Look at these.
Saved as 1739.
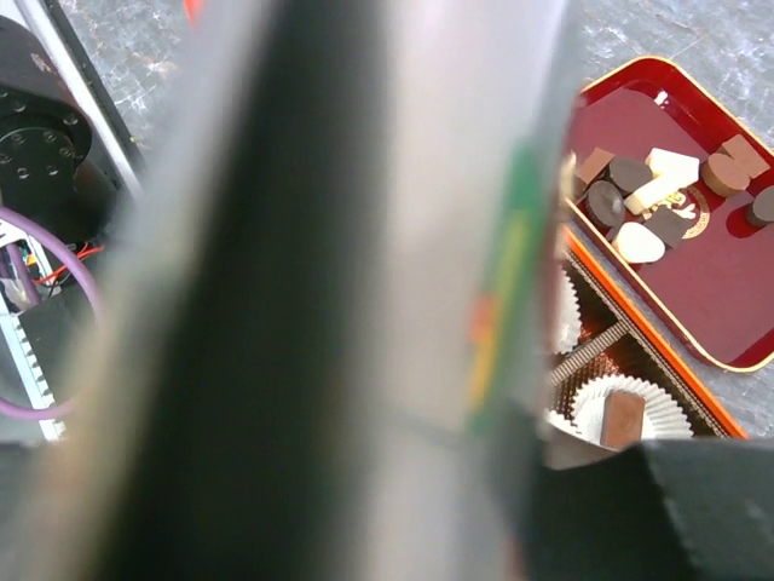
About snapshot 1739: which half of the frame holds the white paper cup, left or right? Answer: right
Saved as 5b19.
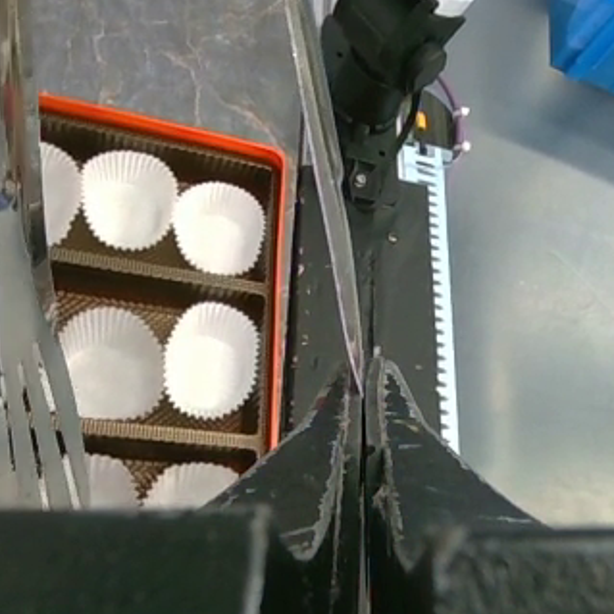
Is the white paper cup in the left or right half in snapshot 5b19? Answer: left
